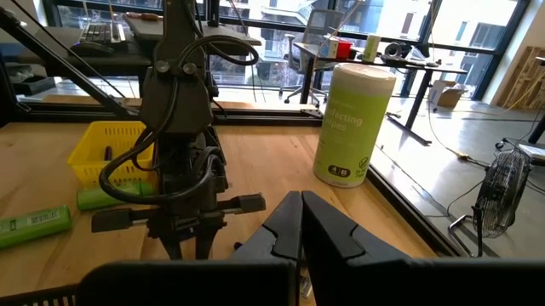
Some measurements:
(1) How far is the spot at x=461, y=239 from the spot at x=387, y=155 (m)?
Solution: Straight line: 1.06 m.
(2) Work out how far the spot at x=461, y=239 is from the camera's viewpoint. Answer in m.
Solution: The camera is 1.65 m from the spot at x=461, y=239.
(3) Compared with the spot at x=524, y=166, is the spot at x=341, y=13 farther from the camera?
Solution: yes
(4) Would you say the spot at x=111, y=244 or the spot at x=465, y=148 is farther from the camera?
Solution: Probably the spot at x=465, y=148.
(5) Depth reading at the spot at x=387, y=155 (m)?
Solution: It's 2.58 m away.
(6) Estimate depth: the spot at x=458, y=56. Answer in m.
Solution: 4.17 m or so.
